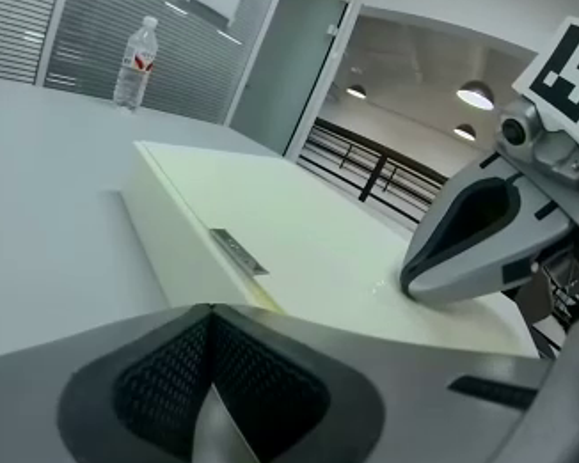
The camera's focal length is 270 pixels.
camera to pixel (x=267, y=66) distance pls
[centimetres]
Roughly 215 cm
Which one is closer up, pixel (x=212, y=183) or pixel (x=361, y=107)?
Pixel (x=212, y=183)
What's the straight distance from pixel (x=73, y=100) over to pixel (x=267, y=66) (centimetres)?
Roughly 216 cm
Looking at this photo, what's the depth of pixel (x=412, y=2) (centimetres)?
Roughly 172 cm
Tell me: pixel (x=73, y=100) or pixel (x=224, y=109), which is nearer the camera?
Pixel (x=73, y=100)
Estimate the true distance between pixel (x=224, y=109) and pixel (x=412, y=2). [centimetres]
Roughly 185 cm
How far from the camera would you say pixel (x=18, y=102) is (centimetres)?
Roughly 25 cm
